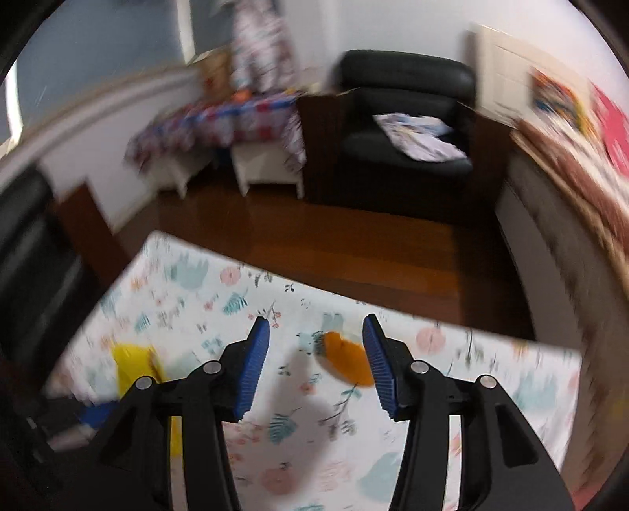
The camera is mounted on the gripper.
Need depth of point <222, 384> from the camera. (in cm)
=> Its depth is about 7.0 cm.
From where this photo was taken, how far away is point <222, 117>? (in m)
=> Roughly 0.974 m from the viewpoint.
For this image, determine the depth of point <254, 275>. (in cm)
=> Approximately 22.0 cm.
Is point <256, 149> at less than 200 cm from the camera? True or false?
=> true
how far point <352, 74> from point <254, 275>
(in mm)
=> Roughly 1396 mm in a straight line.
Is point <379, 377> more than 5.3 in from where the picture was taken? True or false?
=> false
